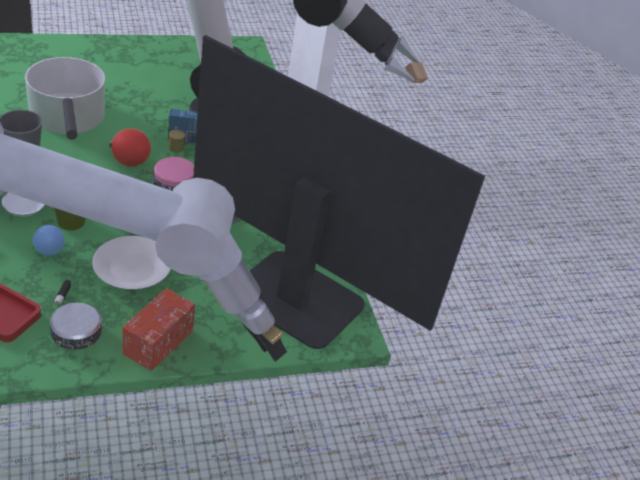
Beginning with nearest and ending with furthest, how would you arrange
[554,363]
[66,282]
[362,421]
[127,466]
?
1. [66,282]
2. [127,466]
3. [362,421]
4. [554,363]

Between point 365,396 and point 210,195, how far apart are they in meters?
1.593

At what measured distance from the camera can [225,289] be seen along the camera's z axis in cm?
118.0

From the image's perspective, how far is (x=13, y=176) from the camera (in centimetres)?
108.0

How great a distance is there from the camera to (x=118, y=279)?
1601 millimetres

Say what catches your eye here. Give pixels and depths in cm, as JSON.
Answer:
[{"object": "block", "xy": [417, 72], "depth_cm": 176.6}, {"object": "plate", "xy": [129, 263], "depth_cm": 163.6}]

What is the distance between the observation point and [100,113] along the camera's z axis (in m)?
1.949

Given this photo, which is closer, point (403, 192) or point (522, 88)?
point (403, 192)

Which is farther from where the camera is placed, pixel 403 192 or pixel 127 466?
pixel 127 466

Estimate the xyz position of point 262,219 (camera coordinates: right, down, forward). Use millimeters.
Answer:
(-105, -37, 1578)

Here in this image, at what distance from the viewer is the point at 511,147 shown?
3.774 metres

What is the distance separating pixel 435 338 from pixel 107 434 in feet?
3.571

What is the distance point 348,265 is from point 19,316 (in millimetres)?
578

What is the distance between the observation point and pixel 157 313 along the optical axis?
1464mm

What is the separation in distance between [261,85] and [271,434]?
131.4 cm

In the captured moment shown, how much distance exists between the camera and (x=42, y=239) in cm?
158.7

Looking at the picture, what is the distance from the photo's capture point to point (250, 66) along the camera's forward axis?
4.632 feet

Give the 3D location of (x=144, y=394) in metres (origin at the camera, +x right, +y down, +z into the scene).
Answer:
(-0.506, 0.445, 2.493)
